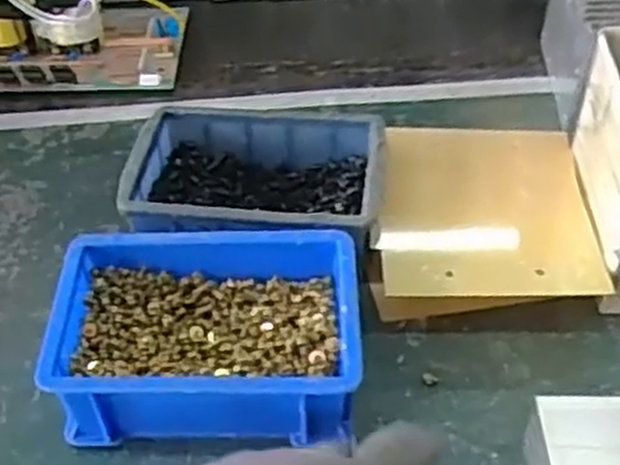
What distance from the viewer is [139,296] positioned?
0.430 m

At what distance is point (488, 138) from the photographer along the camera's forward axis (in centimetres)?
50.5

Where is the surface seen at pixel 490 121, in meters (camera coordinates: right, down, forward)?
(0.122, -0.076, 0.582)

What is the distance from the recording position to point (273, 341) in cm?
41.0

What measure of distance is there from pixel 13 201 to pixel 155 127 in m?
0.115

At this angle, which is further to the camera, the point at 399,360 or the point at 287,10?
the point at 287,10

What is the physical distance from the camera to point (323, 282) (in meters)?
0.437

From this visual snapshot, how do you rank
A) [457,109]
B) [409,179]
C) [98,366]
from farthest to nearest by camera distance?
[457,109] > [409,179] > [98,366]

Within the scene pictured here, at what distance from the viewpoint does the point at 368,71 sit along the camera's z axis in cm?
62.8

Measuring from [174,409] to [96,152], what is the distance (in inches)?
9.47

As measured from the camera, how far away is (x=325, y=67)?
63.2 cm

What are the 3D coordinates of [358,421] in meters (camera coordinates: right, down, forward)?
(0.023, 0.092, 0.410)

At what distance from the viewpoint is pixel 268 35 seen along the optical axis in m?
0.674

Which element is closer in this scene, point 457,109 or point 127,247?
point 127,247

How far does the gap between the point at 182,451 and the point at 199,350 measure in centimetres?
4.9

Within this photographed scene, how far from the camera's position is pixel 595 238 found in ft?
1.477

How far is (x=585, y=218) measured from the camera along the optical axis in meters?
0.459

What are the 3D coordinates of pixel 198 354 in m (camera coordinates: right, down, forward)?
(-0.056, 0.061, 0.413)

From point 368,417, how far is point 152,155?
209 mm

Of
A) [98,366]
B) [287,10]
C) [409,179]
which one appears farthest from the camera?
[287,10]

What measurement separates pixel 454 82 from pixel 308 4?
158 millimetres

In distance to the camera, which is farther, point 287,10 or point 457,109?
point 287,10

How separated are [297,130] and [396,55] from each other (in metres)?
0.164
